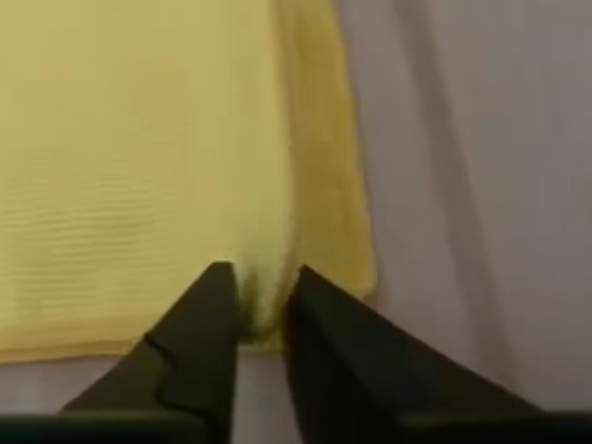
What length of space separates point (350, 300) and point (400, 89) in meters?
0.06

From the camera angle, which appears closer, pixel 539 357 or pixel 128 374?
pixel 128 374

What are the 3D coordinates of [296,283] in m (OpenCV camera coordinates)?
(0.000, 0.010, 0.098)

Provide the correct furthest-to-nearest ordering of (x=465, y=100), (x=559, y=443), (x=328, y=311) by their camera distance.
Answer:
(x=465, y=100) → (x=328, y=311) → (x=559, y=443)

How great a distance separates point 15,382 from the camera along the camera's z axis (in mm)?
144

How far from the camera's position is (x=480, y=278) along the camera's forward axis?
4.38 inches

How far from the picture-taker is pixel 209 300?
0.09 m

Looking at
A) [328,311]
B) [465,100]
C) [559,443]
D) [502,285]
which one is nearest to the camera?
[559,443]

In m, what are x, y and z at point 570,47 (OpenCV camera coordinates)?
(0.054, -0.035, 0.127)

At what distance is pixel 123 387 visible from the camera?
0.06 metres

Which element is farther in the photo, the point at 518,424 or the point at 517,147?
the point at 517,147

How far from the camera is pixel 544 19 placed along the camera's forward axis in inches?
5.14

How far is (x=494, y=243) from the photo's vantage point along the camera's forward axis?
0.370ft

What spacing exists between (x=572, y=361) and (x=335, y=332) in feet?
0.15

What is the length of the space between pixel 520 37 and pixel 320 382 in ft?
0.29

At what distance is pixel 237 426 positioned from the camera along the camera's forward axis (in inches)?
4.84

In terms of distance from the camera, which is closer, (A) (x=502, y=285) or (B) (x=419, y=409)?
(B) (x=419, y=409)

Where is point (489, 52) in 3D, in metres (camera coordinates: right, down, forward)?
(0.040, -0.036, 0.132)

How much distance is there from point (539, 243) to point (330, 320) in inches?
1.83

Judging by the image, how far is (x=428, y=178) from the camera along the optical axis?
0.415ft

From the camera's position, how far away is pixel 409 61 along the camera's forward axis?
5.36 inches
